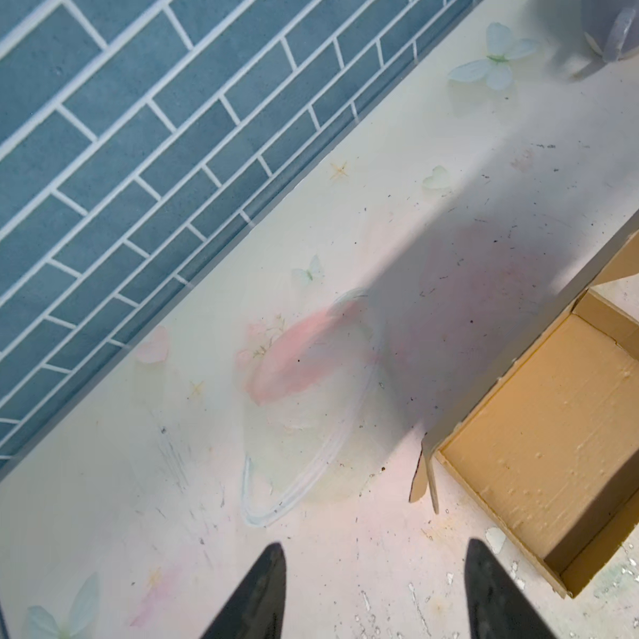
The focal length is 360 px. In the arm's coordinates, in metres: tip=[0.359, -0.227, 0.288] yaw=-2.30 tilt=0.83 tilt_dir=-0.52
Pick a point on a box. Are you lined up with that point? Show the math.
Box: pixel (567, 442)
Going straight down, the gripper lands at: (430, 503)
Gap right in the image ≈ 0.132 m
Gap up in the image ≈ 0.050 m
Image right, in the arm's axes = (cos(yaw), sin(yaw)) = (cos(-2.30), sin(-2.30)) = (-0.666, -0.746)
Image up, in the arm's axes = (-sin(yaw), cos(yaw)) = (0.746, -0.666)
Move = gap right × image right + gap up × image up = 0.132 × (-0.666, -0.746) + 0.050 × (0.746, -0.666) = (-0.051, -0.132) m
Target = tip + move = (0.359, -0.227) + (-0.051, -0.132) = (0.308, -0.359) m
Length of the move = √((-0.051)² + (-0.132)²) = 0.142 m
Lined up (within 0.02 m)? 0.142 ≥ 0.02, so no
